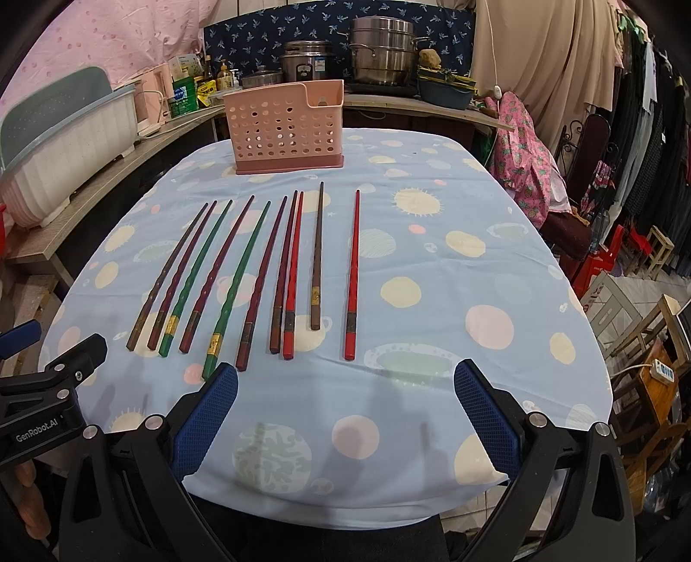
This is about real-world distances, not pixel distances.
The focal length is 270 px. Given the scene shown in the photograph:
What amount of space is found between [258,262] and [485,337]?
0.219 metres

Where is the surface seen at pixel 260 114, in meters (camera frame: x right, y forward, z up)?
(-0.130, 0.323, 0.263)

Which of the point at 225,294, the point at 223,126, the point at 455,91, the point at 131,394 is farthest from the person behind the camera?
the point at 223,126

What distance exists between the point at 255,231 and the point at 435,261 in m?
0.198

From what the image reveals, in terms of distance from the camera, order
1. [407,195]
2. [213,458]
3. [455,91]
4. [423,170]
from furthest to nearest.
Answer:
[455,91]
[423,170]
[407,195]
[213,458]

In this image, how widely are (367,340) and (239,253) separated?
0.164 metres

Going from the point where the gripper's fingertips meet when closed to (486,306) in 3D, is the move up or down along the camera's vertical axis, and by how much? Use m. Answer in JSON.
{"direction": "up", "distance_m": 0.023}

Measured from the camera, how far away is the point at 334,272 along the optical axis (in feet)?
0.808

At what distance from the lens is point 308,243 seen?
273 millimetres

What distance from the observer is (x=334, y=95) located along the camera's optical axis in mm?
349

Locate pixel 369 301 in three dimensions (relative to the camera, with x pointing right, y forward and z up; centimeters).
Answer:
(1.9, 22.3, -0.9)

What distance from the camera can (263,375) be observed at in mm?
179

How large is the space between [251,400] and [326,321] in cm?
8.5

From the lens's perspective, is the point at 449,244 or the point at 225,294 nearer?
the point at 225,294

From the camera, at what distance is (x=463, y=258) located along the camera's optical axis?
257 millimetres

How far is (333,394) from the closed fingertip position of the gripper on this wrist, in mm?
54

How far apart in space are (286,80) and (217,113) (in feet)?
1.454

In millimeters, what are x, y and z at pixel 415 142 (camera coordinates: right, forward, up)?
(148, 506, 321)

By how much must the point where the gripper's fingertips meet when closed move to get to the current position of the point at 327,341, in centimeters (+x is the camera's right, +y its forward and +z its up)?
(-1.6, 6.9, -0.2)

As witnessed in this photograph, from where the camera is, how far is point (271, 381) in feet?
0.578

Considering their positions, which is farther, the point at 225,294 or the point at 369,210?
the point at 369,210

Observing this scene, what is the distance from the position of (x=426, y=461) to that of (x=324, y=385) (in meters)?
0.086

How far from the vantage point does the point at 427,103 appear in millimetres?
809

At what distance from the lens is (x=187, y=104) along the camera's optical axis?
706mm

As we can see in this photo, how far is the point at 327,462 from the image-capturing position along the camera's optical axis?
139mm

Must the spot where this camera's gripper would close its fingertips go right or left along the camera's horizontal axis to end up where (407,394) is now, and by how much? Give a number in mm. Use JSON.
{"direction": "right", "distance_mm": 40}

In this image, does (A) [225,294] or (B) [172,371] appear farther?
(A) [225,294]
